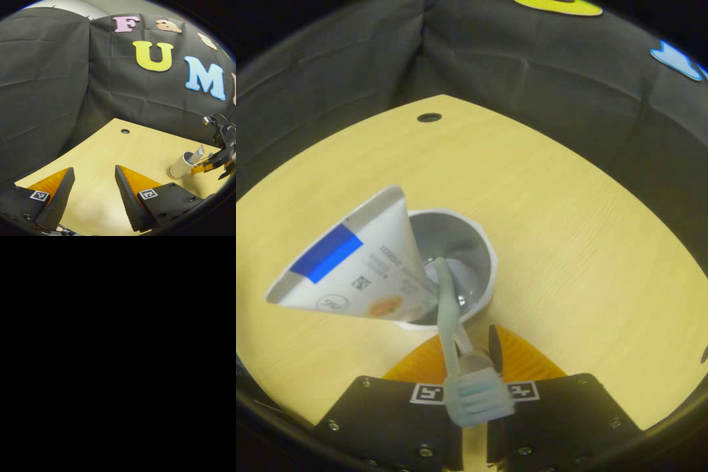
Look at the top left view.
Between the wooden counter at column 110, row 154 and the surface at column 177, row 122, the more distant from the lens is the surface at column 177, row 122.
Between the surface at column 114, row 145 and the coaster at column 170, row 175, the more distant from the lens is the surface at column 114, row 145.
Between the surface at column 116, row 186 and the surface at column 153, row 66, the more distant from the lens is the surface at column 153, row 66.
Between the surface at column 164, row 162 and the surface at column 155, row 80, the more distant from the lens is the surface at column 155, row 80.
